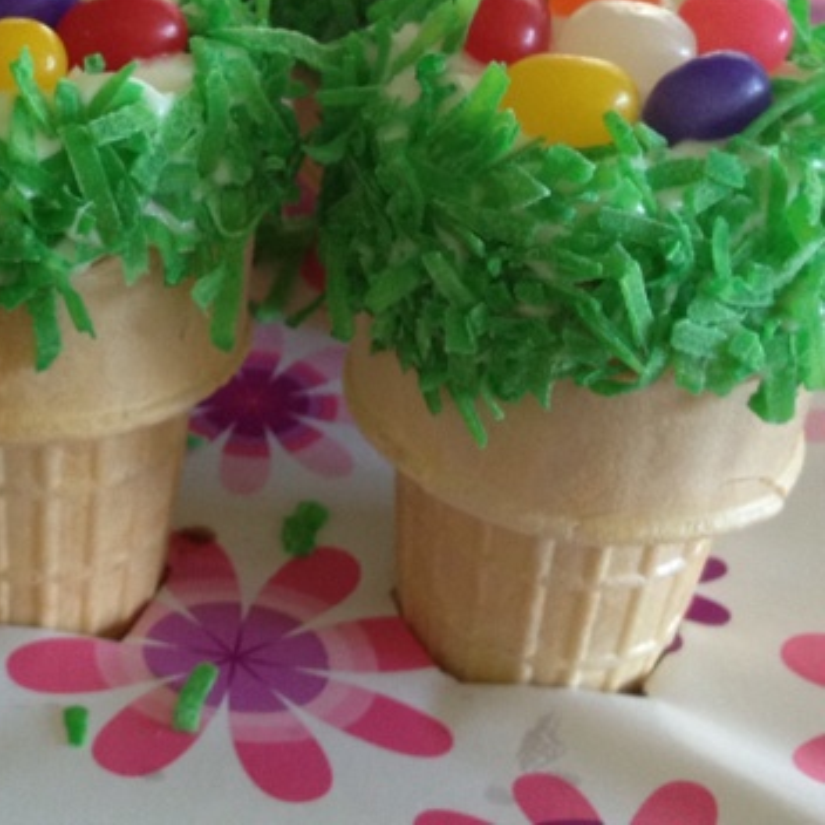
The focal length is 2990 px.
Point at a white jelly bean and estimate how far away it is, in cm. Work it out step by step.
Pixel: (629, 38)
Endpoints: (558, 24), (692, 50)
Span in pixels = √((692 − 558)² + (50 − 24)²) = 136 px
Actual span ≈ 1.7 cm
Distance = focal length × actual span ÷ span in pixels = 2990 × 1.7 ÷ 136 = 37.4 cm
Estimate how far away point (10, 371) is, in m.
0.379
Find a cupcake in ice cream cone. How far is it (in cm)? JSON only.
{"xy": [31, 235], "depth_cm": 36.2}
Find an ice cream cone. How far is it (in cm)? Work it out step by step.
Pixel: (563, 519)
Endpoints: (399, 533), (783, 495)
Span in pixels = √((783 − 399)² + (533 − 495)²) = 386 px
Actual span ≈ 4.9 cm
Distance = focal length × actual span ÷ span in pixels = 2990 × 4.9 ÷ 386 = 38.0 cm
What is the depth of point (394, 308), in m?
0.372
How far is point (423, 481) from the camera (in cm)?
38.3
